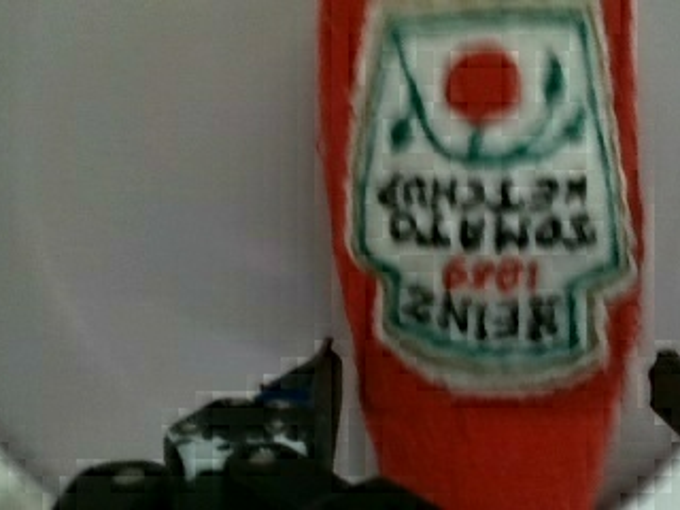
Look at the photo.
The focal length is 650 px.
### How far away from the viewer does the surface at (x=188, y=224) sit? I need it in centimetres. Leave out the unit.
19.3

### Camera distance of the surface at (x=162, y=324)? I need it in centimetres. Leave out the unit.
19.4

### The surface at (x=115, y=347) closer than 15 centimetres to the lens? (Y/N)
N

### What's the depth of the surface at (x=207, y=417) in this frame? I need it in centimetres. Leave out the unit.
11.5

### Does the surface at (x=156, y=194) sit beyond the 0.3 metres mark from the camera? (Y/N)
N

